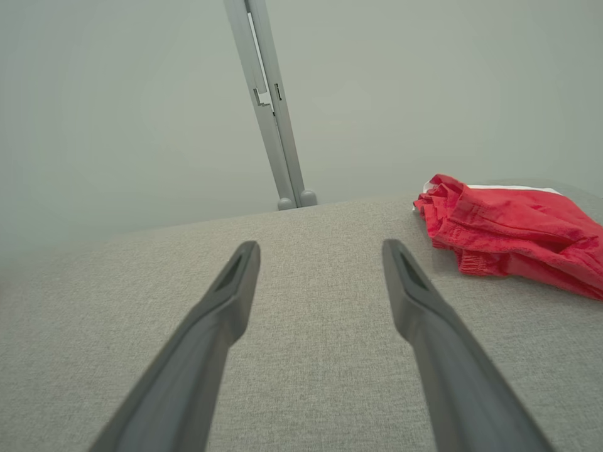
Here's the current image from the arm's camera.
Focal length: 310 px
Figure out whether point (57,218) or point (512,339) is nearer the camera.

Point (512,339)

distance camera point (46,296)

~36.8cm

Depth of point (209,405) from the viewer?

~6.5cm

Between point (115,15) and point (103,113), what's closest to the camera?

Point (115,15)

